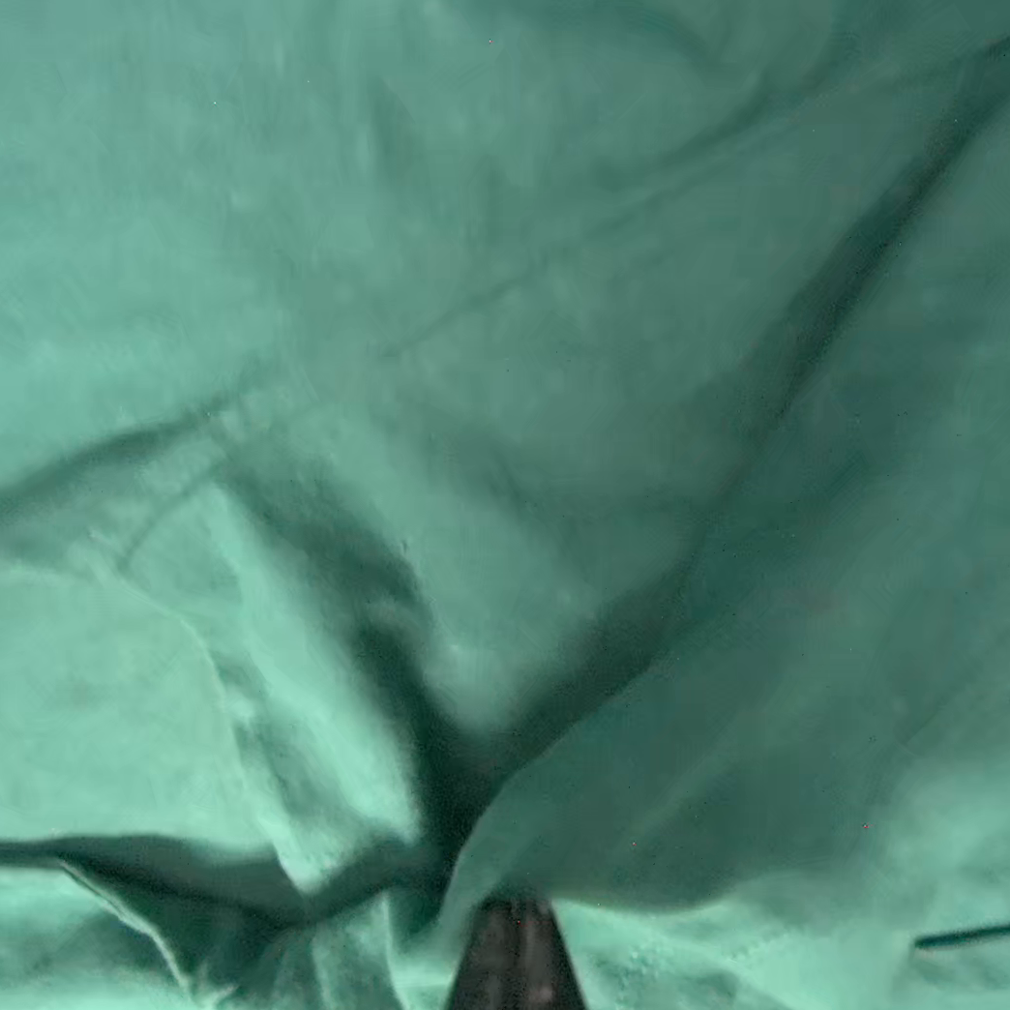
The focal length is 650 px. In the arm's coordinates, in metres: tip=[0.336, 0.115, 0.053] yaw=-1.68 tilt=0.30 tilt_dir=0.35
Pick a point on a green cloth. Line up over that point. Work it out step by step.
Green cloth: at (322, 490)
Spot straight below the gripper: (540, 785)
Offset right in the picture ~ -0.041 m
Offset up in the picture ~ 0.056 m
Picture right, in the arm's axes = (cos(yaw), sin(yaw)) = (cos(-1.68), sin(-1.68)) = (-0.109, -0.994)
Picture up, in the arm's axes = (-sin(yaw), cos(yaw)) = (0.994, -0.109)
Move = offset right * picture right + offset up * picture up = -0.041 * (-0.109, -0.994) + 0.056 * (0.994, -0.109) = (0.060, 0.035) m
New position = tip + move = (0.336, 0.115) + (0.060, 0.035) = (0.396, 0.150) m
Distance to move = sqrt(0.060**2 + 0.035**2) = 0.069 m
Lined up already (within 0.02 m)? 0.069 >= 0.02, so no
